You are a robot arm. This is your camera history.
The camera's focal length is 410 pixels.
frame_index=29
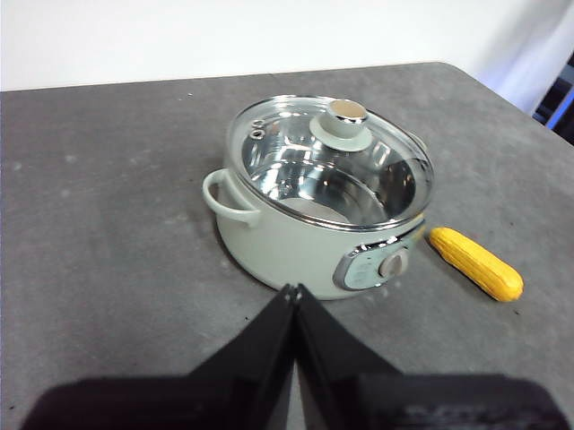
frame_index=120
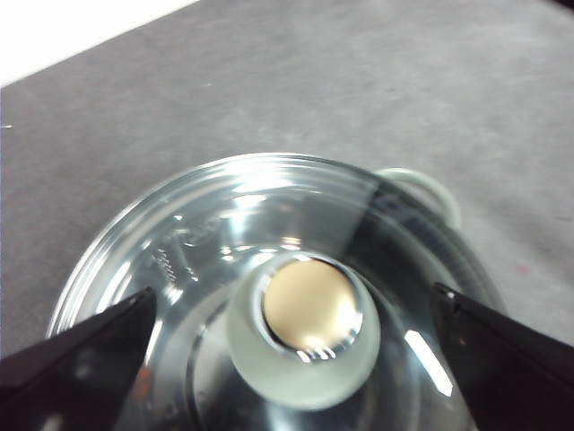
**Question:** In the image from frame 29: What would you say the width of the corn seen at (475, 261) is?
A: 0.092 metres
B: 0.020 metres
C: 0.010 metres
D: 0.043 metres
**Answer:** D: 0.043 metres

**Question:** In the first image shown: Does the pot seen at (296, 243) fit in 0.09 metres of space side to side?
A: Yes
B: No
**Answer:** B: No

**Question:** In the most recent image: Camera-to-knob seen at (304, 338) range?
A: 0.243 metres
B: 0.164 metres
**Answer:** B: 0.164 metres

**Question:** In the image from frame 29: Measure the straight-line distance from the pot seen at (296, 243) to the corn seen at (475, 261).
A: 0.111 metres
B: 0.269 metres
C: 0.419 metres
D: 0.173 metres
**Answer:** B: 0.269 metres

